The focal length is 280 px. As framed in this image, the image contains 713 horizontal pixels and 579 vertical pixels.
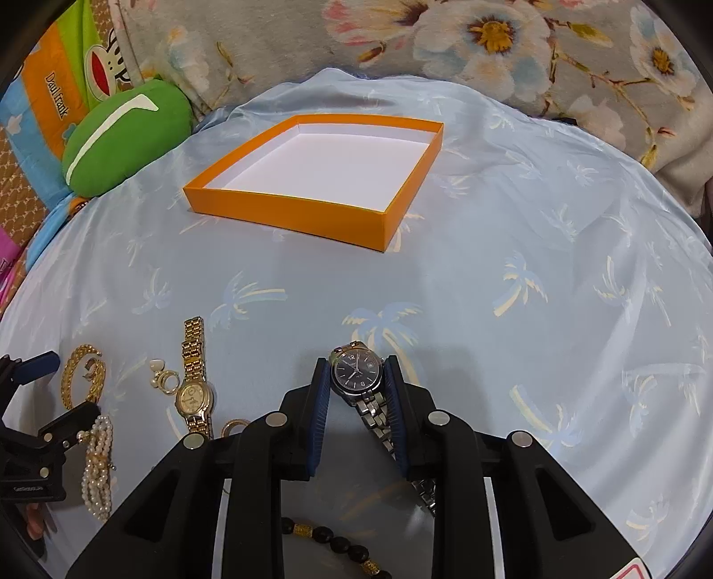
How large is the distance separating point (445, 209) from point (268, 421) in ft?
0.636

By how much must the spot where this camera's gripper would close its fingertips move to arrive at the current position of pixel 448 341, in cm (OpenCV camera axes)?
(4.5, -1.5, 0.6)

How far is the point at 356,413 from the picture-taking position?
0.116 meters

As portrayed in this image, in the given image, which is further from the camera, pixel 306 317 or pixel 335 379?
pixel 306 317

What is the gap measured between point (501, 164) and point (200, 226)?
304 mm

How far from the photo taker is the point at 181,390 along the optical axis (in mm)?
118

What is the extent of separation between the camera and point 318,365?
0.111 metres

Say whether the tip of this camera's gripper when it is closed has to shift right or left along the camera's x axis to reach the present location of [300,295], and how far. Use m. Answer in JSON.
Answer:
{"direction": "left", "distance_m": 0.035}

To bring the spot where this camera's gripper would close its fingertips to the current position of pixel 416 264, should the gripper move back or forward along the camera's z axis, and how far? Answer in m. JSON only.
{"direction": "forward", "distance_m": 0.041}

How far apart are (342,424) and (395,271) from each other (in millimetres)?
96

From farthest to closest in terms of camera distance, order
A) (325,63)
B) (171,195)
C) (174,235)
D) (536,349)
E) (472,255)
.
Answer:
(325,63)
(171,195)
(174,235)
(472,255)
(536,349)

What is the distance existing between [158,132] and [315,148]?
411 mm

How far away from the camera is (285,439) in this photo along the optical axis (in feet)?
0.233

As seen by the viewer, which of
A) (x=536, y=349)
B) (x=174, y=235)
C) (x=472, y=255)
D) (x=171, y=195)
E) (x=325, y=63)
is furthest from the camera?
(x=325, y=63)

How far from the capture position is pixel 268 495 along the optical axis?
47 mm

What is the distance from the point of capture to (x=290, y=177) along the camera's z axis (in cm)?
25.5

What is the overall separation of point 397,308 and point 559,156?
29.7 centimetres

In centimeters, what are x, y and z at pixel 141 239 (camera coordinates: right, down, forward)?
(-22.8, -6.3, 22.0)

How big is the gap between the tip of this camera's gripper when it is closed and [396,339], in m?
0.026

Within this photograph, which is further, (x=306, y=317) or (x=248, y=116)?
(x=248, y=116)

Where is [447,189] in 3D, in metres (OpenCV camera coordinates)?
(0.078, -0.096, 0.220)

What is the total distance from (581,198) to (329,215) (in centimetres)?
25.4

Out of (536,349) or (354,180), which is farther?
(354,180)

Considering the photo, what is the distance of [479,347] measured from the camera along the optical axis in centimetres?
13.2

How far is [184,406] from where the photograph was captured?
4.43 inches

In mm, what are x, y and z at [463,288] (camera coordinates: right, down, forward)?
(62, -7, 156)

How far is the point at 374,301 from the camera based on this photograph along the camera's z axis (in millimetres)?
154
